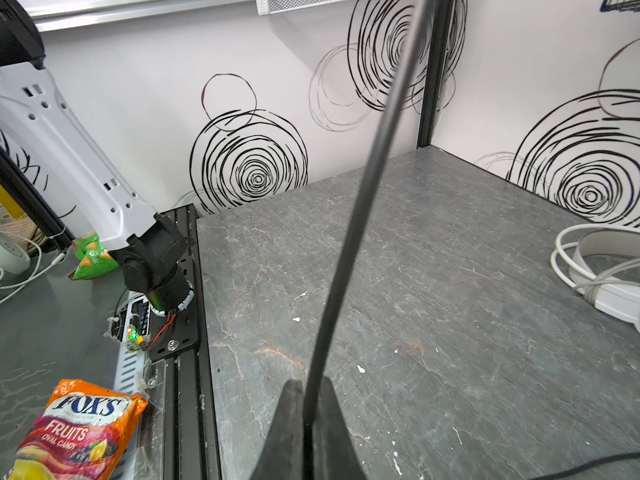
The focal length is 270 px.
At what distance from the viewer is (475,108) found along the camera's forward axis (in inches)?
28.55

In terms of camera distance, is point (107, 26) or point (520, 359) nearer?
point (520, 359)

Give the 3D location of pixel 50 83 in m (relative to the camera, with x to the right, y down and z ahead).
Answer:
(-0.288, -0.157, 0.269)

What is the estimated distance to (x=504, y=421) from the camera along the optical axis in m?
0.305

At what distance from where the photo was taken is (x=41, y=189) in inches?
21.48

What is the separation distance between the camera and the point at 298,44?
0.609m

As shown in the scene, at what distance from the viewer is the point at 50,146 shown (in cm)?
26.8

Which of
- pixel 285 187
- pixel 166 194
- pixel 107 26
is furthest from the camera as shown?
pixel 285 187

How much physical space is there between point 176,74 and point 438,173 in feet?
2.116

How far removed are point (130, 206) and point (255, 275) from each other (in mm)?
227

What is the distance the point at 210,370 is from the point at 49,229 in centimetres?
54.0

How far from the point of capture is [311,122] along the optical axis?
2.344 ft

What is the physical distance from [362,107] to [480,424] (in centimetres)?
70.0

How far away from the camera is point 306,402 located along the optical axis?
3.10 inches

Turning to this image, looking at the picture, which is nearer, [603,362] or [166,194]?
[603,362]

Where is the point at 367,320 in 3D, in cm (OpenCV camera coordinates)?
(6.9, 11.2, 40.7)

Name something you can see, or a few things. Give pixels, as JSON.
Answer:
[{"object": "black cable", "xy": [367, 187]}]

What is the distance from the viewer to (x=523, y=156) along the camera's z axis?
25.67 inches
